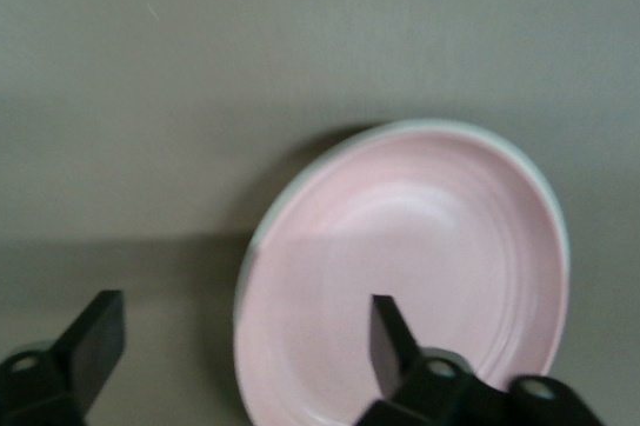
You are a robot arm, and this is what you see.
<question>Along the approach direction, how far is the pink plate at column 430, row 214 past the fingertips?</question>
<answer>88 millimetres</answer>
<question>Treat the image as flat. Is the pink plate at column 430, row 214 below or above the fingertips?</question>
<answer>Above</answer>
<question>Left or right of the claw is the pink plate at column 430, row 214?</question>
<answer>Right</answer>
